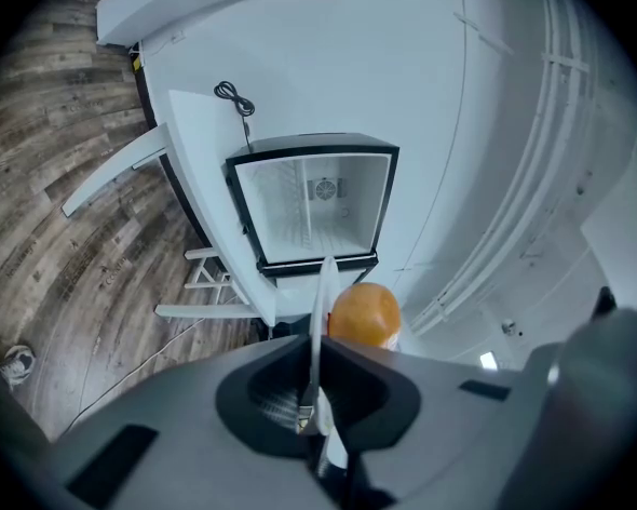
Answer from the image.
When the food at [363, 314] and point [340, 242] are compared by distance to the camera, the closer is the food at [363, 314].
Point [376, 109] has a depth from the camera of 75.6 cm.
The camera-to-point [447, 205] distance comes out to 131.0 cm.
